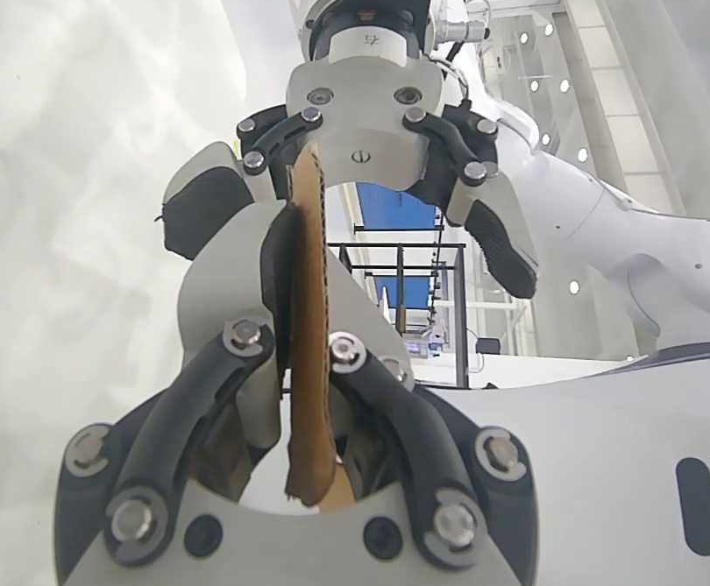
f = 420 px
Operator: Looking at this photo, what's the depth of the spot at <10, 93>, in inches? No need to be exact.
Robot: 8 inches, roughly.
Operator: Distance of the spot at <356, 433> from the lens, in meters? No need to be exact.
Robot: Roughly 0.09 meters from the viewpoint.
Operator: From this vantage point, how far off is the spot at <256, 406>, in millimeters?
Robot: I'd estimate 88 millimeters.
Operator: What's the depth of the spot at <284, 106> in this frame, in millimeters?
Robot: Estimated at 176 millimeters.
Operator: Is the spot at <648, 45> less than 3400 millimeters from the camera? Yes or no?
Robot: No
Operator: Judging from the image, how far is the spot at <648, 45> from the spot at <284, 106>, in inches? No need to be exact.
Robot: Around 253 inches.
